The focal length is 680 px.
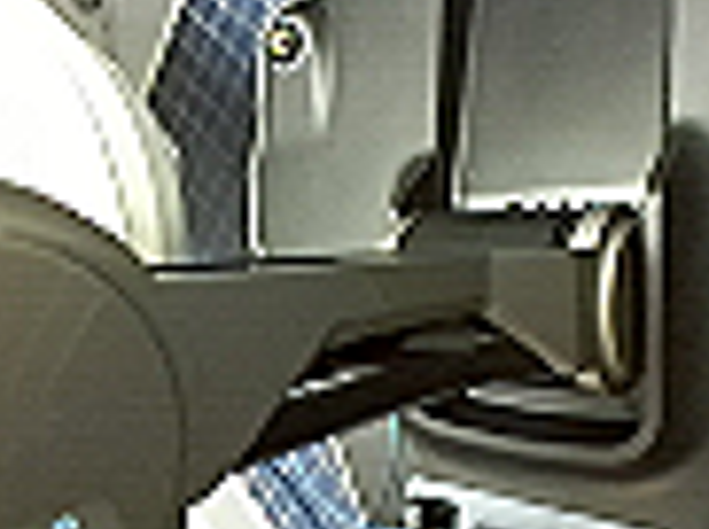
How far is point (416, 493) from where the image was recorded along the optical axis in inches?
22.23

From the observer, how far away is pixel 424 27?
1.897ft

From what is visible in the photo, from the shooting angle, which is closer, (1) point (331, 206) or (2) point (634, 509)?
(2) point (634, 509)

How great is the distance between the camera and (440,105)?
58.0cm

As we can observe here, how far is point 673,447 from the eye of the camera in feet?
1.444

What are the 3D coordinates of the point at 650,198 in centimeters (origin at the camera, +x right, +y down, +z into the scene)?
(18.9, -4.2, 42.8)

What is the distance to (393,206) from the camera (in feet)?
1.983

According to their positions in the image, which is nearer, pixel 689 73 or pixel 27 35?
pixel 689 73

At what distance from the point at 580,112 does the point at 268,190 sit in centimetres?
32.1

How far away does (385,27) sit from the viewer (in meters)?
0.602

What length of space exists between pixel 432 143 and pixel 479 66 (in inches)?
3.10

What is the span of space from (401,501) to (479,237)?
0.255 meters

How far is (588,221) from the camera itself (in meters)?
0.422

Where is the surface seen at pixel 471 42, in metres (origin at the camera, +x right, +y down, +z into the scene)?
(0.102, -0.190, 0.591)

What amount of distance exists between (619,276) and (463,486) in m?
0.229

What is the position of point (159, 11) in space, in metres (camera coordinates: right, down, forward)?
(-0.340, -0.444, 1.238)

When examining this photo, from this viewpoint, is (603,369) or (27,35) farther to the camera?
(27,35)

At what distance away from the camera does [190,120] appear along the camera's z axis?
124.4cm

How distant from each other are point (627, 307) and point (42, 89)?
0.611 meters

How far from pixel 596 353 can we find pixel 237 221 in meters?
0.855

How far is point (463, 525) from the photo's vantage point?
0.537 metres
